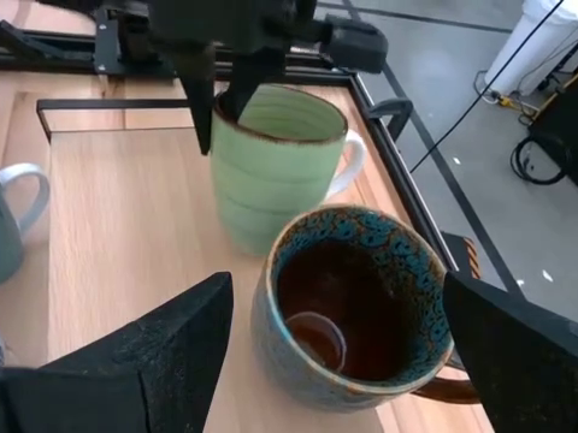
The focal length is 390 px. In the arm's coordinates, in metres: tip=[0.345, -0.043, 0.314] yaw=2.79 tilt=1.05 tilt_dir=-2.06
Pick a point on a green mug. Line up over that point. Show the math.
Green mug: pixel (279, 162)
Where the gripper would land: (291, 367)
Offset right in the image ≈ -0.011 m
Offset up in the image ≈ 0.126 m
Image right, in the arm's axes = (cos(yaw), sin(yaw)) = (cos(2.79), sin(2.79)) = (-0.939, 0.344)
Image up, in the arm's axes = (-sin(yaw), cos(yaw)) = (-0.344, -0.939)
Move = offset right · image right + offset up · image up = -0.011 · (-0.939, 0.344) + 0.126 · (-0.344, -0.939) = (-0.033, -0.122) m
New position = tip + move = (0.345, -0.043) + (-0.033, -0.122) = (0.312, -0.165) m
Length of the move = √((-0.033)² + (-0.122)²) = 0.126 m
Already lined up (within 0.02 m)? 0.126 ≥ 0.02, so no
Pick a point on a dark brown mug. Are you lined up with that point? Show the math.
Dark brown mug: pixel (344, 306)
Where the gripper would land: (291, 367)
Offset right in the image ≈ 0.051 m
Offset up in the image ≈ 0.069 m
Image right, in the arm's axes = (cos(yaw), sin(yaw)) = (cos(2.79), sin(2.79)) = (-0.939, 0.344)
Image up, in the arm's axes = (-sin(yaw), cos(yaw)) = (-0.344, -0.939)
Move = offset right · image right + offset up · image up = 0.051 · (-0.939, 0.344) + 0.069 · (-0.344, -0.939) = (-0.072, -0.047) m
New position = tip + move = (0.345, -0.043) + (-0.072, -0.047) = (0.273, -0.090) m
Length of the move = √((-0.072)² + (-0.047)²) = 0.086 m
Lined up (within 0.02 m)? 0.086 ≥ 0.02, so no
